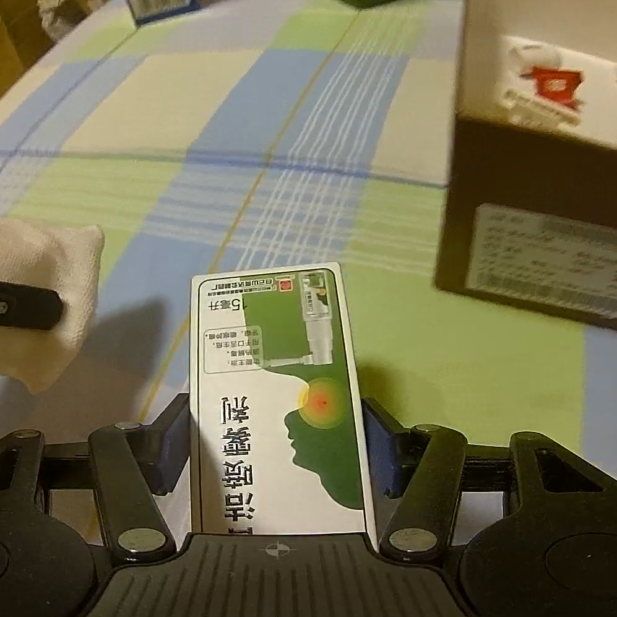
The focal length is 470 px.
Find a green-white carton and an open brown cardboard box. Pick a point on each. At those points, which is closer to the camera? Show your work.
Green-white carton: at (278, 394), depth ≈ 13.1 cm
Open brown cardboard box: at (588, 264), depth ≈ 18.3 cm
Compare the depths: 13.1 < 18.3
Answer: green-white carton
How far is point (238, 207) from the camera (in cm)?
31.0
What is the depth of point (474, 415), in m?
0.207
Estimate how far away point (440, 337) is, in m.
0.234
